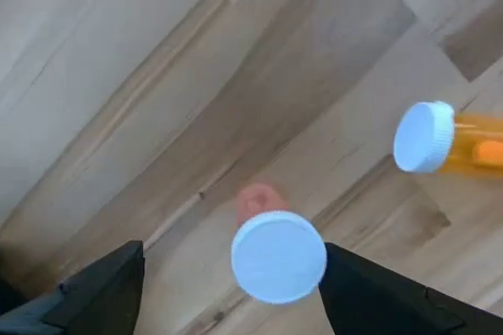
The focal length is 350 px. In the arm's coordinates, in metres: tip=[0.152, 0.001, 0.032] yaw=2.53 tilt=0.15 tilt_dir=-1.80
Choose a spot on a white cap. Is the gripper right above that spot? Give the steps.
White cap: at (278, 257)
Spot straight below the gripper: (237, 259)
Gap right in the picture ≈ 0.010 m
Gap up in the picture ≈ 0.007 m
Picture right, in the arm's axes = (cos(yaw), sin(yaw)) = (cos(2.53), sin(2.53)) = (-0.819, 0.574)
Picture up, in the arm's axes = (-sin(yaw), cos(yaw)) = (-0.574, -0.819)
Move = gap right × picture right + gap up × picture up = 0.010 × (-0.819, 0.574) + 0.007 × (-0.574, -0.819) = (-0.012, 0.000) m
Goal = tip + move = (0.152, 0.001) + (-0.012, 0.000) = (0.140, 0.001) m
Distance to move = √((-0.012)² + 0.000²) = 0.012 m
Lined up (within 0.02 m)? 0.012 < 0.02, so yes
